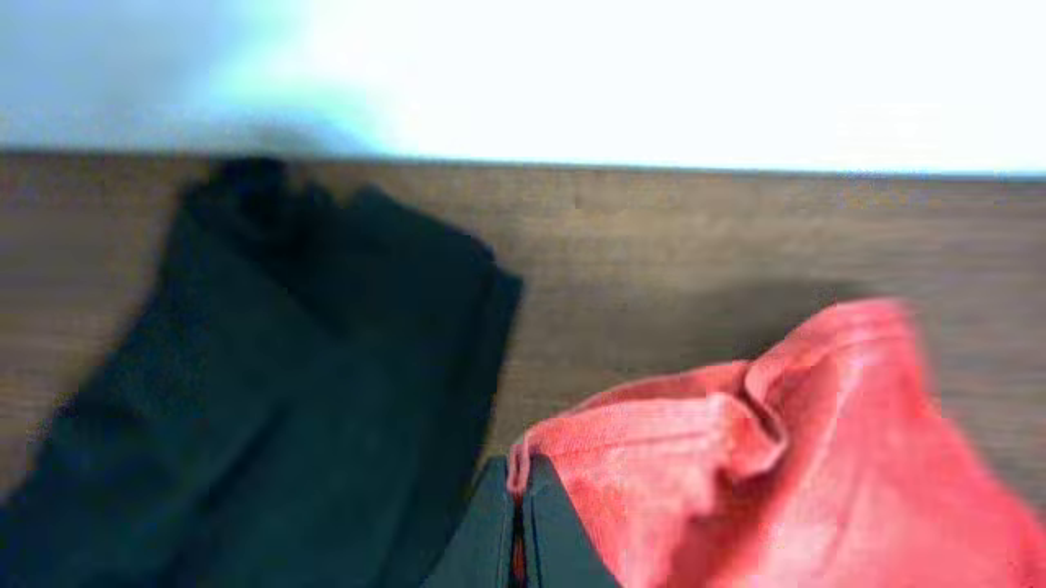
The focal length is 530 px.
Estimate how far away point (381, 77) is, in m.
0.18
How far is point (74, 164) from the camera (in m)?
0.23
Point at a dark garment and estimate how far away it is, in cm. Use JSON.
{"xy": [255, 463], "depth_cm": 17.5}
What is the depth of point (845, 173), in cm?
21.2
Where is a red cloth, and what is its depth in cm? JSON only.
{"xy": [778, 471], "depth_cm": 17.5}
